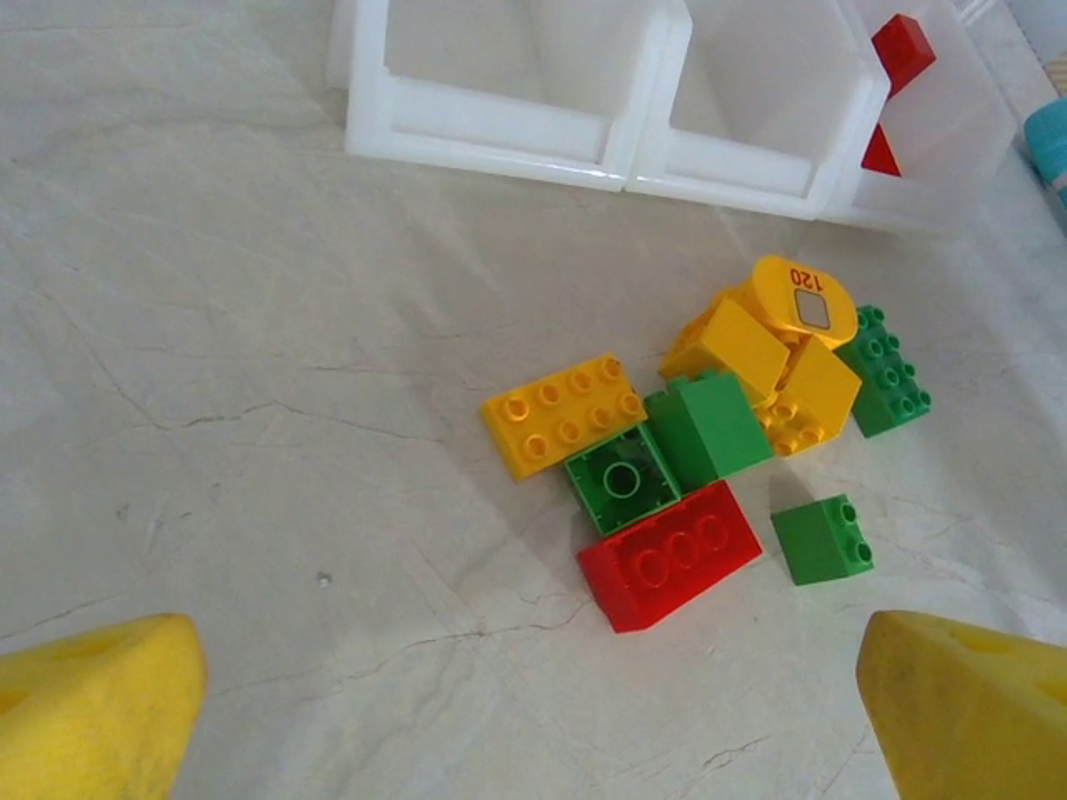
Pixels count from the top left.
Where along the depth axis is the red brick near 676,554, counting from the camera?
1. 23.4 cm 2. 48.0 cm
1. 23.4 cm
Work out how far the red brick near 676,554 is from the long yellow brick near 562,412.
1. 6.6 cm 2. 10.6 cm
1. 6.6 cm
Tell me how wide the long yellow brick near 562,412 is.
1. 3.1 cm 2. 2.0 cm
1. 3.1 cm
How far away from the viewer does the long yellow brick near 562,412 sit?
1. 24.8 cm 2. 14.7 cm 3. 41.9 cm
1. 24.8 cm
